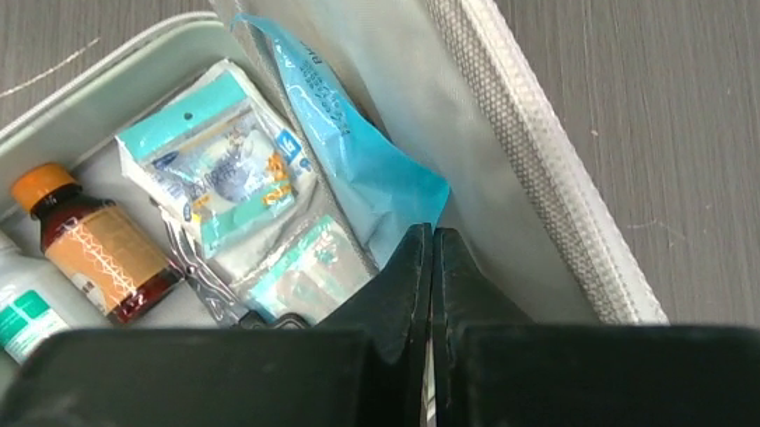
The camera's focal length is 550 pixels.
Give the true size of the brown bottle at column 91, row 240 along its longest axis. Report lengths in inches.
4.0 in
